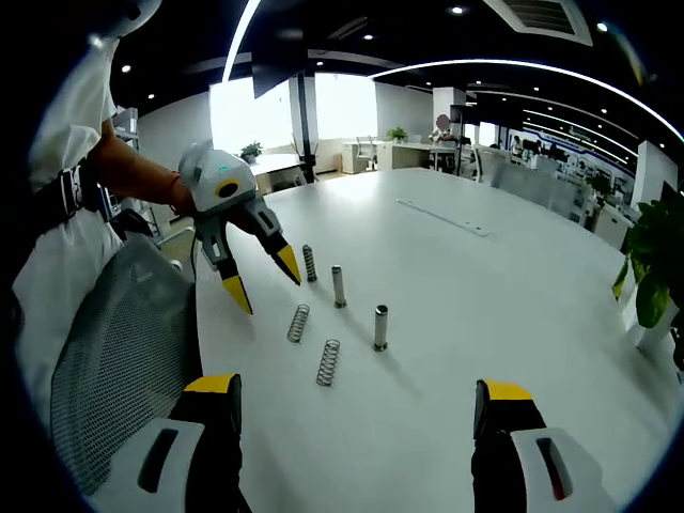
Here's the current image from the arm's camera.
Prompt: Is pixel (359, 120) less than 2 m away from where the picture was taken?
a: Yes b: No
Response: b

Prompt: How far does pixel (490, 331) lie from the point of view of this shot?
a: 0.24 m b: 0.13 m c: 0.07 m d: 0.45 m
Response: a

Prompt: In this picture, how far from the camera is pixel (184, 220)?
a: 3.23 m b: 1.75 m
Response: a

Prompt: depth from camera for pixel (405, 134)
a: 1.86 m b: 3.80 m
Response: b

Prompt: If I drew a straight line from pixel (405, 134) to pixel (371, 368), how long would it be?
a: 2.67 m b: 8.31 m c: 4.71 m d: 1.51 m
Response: c

